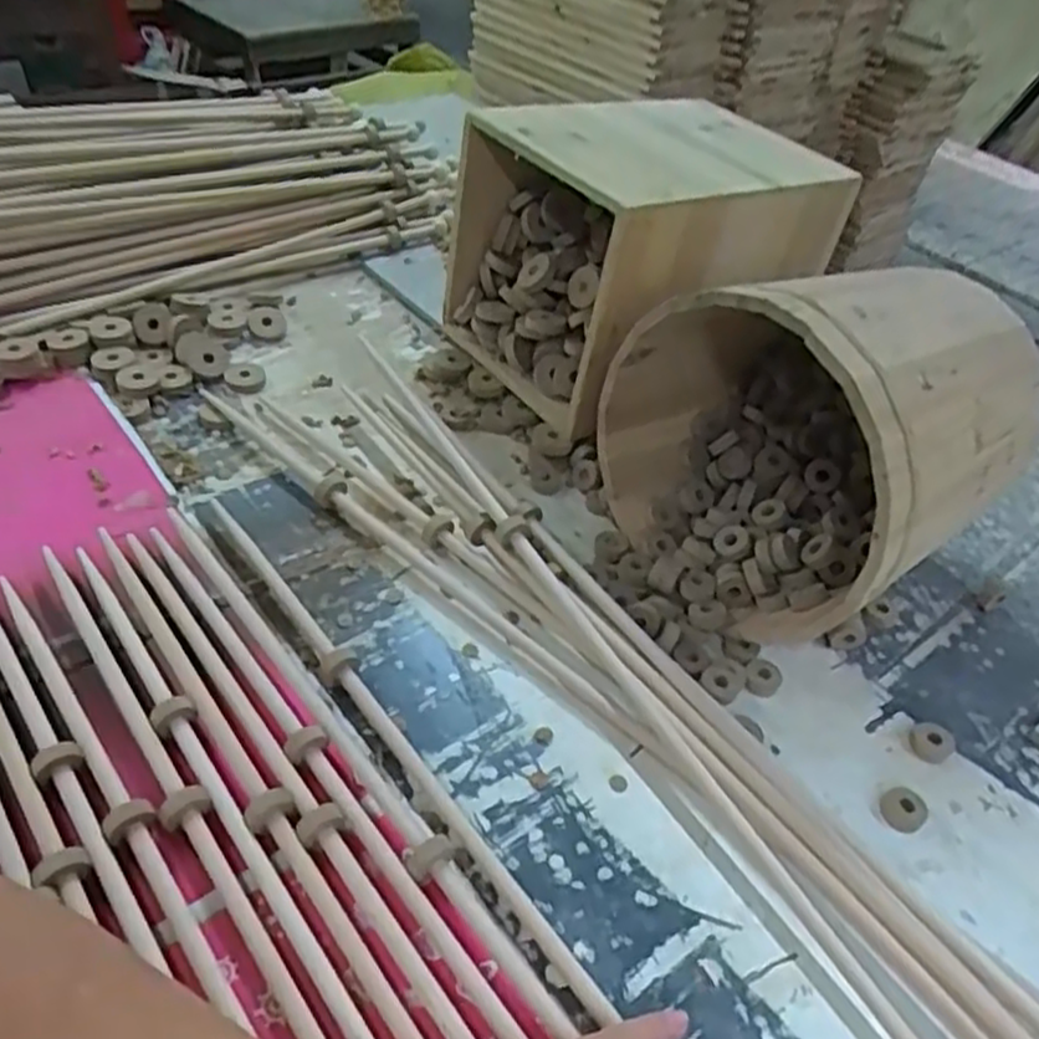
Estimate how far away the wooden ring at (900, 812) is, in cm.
50.7
